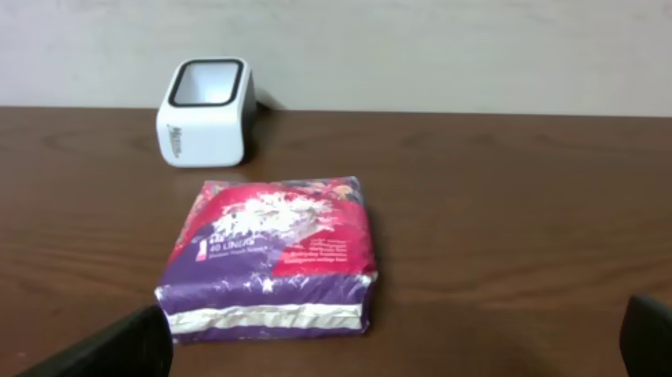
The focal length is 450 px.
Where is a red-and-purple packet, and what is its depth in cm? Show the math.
Location: (271, 257)
Edge pixels: (168, 263), (373, 255)
Size in pixels = sqrt((373 - 168)**2 + (263 - 255)**2) = 205 px
Real size ~ 12.7 cm
Depth = focal length * real size / size in pixels = 450 * 12.7 / 205 = 27.9 cm
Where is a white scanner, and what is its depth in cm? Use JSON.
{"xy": [205, 109], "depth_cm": 45.9}
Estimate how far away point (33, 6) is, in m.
0.565
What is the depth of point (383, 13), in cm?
54.8
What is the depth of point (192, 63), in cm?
51.3
